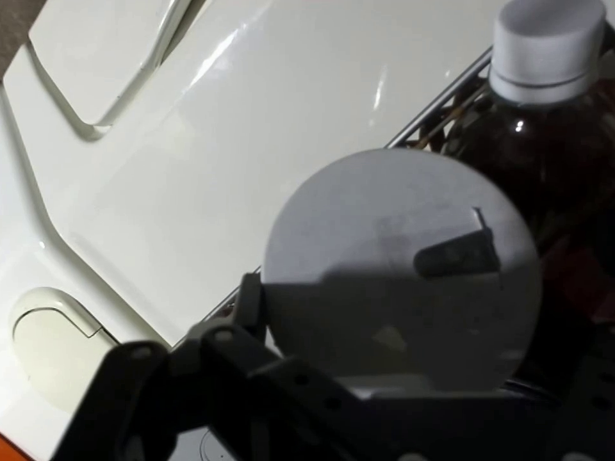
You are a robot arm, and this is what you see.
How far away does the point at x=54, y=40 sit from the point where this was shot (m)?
0.386 m
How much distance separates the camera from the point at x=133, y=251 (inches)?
15.2 in
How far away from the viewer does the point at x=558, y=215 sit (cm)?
16.5 cm
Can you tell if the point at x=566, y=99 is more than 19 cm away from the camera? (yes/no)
No
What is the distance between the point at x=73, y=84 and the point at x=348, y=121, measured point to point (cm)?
22.9 cm
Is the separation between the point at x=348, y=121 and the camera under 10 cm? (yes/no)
No
